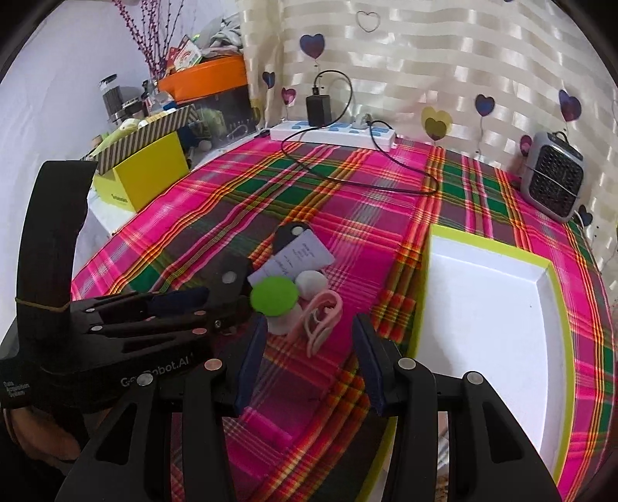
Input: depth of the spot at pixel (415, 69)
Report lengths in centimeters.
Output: 30.1 centimeters.
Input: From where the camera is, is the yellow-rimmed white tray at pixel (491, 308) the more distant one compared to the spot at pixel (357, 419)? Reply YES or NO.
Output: YES.
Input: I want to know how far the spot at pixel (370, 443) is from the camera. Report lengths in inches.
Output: 4.4 inches.
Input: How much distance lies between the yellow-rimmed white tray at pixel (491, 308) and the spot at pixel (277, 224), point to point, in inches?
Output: 9.1 inches.
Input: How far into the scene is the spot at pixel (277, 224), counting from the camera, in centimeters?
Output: 25.9 centimeters.
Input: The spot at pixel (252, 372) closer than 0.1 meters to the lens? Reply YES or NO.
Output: YES.
